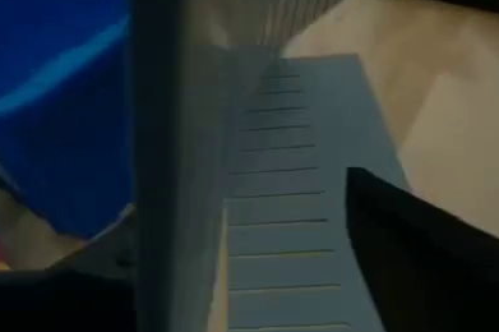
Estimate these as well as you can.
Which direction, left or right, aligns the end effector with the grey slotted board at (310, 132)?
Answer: Right.
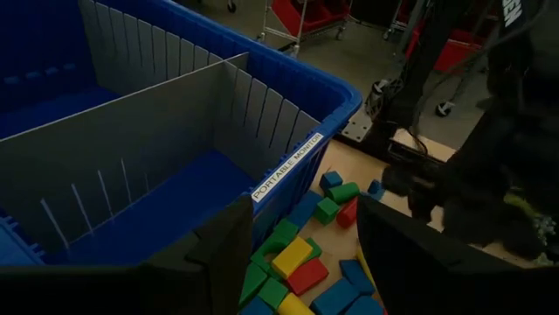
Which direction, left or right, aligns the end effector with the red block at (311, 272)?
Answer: Right.
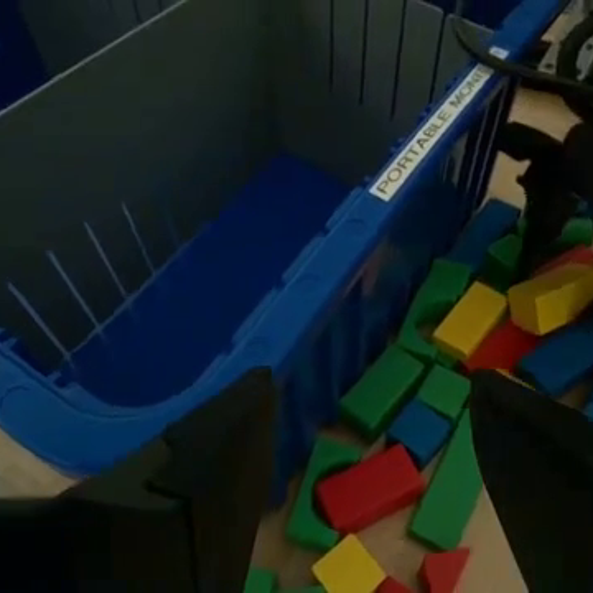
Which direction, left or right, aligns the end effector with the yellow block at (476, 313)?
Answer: Right.
